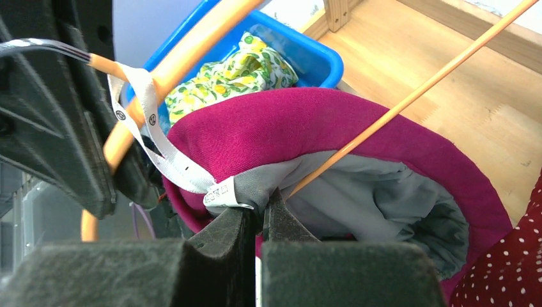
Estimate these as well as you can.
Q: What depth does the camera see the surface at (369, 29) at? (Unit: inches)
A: 21.6 inches
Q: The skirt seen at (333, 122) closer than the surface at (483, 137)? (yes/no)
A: yes
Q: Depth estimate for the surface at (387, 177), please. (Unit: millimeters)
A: 176 millimeters
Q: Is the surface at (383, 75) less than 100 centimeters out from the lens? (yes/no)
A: yes
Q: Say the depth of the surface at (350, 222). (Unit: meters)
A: 0.185 meters
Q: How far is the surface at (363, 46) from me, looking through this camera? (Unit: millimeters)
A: 541 millimeters
